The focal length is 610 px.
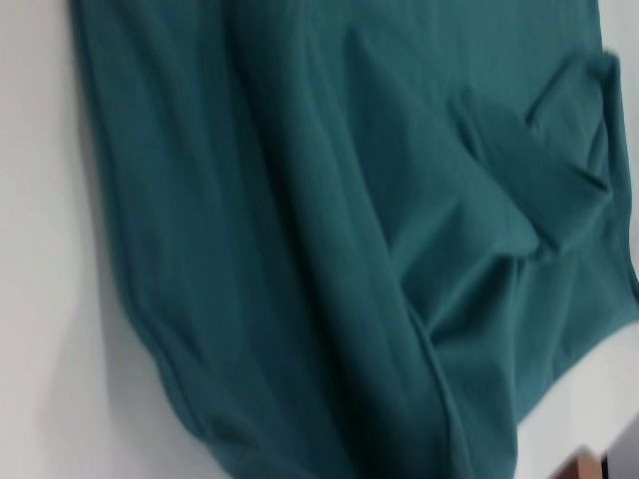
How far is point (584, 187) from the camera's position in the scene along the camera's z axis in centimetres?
48.7

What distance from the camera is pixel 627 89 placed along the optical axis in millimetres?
660

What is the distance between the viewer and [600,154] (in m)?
0.55

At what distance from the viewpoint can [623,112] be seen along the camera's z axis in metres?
0.63

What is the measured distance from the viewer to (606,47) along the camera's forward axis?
603 millimetres
